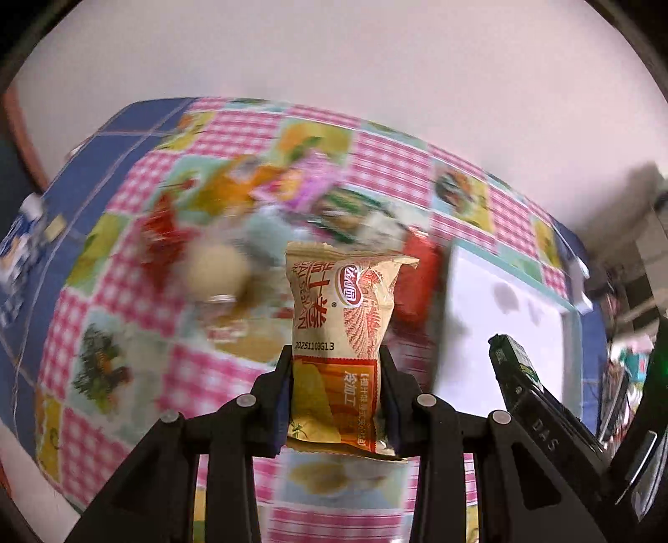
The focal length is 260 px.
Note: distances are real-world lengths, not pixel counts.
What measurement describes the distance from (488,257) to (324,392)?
0.283m

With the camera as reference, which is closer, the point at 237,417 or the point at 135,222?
the point at 237,417

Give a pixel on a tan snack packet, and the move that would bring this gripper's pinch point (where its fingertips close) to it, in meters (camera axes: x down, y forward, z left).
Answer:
(340, 330), offset (-0.019, -0.041, -0.003)

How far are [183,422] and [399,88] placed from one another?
0.459 metres

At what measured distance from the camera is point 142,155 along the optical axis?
276 mm

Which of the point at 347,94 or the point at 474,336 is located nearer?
the point at 474,336

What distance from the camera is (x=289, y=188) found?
248mm

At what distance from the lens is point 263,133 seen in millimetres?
322

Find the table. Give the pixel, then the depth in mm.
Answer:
[125, 301], 197 mm

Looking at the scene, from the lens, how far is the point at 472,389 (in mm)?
228

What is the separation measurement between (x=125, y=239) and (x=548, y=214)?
75.6 cm

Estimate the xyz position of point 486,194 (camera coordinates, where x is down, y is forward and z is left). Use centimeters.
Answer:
(-15.8, 36.0, -26.0)

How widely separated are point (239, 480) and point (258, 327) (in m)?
0.179

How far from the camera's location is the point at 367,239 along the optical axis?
0.257 metres

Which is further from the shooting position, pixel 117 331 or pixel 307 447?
pixel 117 331

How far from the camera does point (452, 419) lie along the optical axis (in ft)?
0.213

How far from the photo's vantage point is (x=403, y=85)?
0.301m

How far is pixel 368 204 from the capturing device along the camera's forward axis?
277 mm

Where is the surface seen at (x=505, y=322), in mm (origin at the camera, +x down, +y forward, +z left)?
(45, 270, -217)
